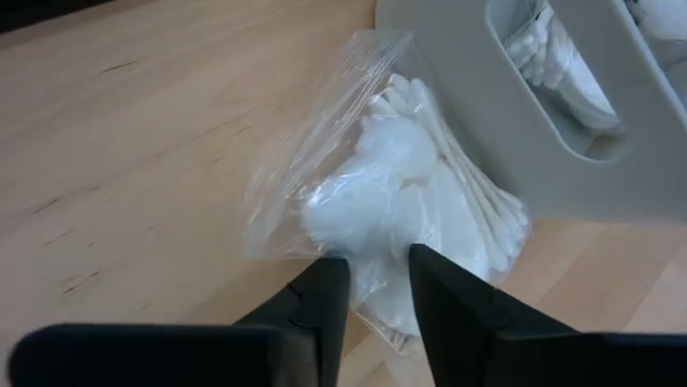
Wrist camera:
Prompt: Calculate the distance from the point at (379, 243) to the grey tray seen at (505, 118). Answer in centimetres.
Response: approx 6.0 centimetres

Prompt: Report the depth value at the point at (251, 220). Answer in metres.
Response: Its depth is about 0.121 metres.

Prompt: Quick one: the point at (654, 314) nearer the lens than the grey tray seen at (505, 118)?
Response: nope

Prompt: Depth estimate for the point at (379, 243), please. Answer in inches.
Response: About 4.5 inches.

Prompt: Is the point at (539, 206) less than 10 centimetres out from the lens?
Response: nope

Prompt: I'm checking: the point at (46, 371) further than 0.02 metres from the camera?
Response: yep

